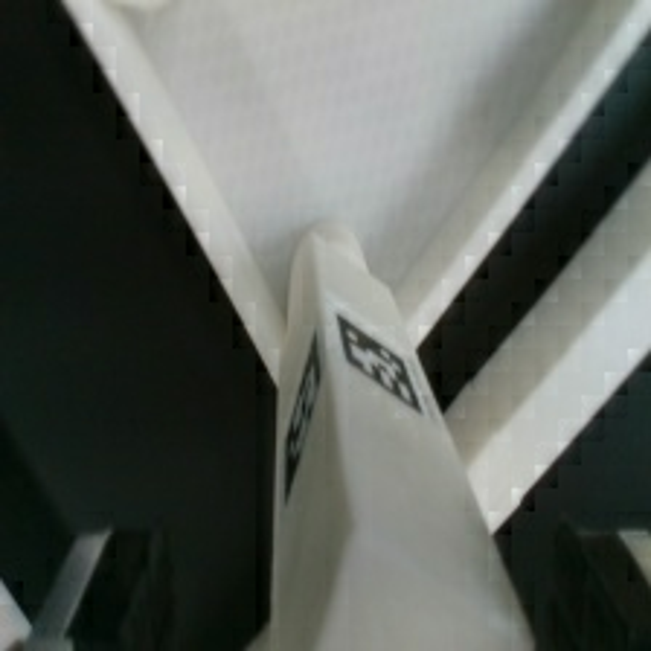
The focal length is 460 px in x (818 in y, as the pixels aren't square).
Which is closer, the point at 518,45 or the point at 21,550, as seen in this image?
the point at 518,45

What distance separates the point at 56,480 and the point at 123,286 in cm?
6.0

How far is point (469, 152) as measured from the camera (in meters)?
0.19

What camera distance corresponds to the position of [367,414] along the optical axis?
0.288 feet

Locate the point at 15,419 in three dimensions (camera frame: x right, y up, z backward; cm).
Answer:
(-13.3, -2.4, -19.5)

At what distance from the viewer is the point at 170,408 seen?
199mm

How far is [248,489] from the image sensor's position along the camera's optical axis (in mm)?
208

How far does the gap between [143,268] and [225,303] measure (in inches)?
1.31

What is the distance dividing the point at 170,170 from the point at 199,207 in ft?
0.04

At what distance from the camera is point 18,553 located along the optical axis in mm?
206

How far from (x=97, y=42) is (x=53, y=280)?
0.07 meters

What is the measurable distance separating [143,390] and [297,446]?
11.7 cm

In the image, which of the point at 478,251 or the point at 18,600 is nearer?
the point at 478,251

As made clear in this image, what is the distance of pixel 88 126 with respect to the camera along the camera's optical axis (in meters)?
0.18

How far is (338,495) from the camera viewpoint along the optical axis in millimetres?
70

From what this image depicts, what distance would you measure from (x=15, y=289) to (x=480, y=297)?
0.632 ft

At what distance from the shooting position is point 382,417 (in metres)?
0.09

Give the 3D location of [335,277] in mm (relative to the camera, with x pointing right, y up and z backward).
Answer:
(2, 7, -134)

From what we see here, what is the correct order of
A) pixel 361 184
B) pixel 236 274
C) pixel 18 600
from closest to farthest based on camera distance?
pixel 236 274 < pixel 361 184 < pixel 18 600

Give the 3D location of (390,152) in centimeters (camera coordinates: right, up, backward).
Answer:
(2.4, 3.8, -18.5)

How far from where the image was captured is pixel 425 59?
18.0cm

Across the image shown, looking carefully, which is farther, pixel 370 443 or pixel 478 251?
pixel 478 251

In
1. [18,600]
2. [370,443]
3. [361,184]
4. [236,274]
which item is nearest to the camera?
[370,443]
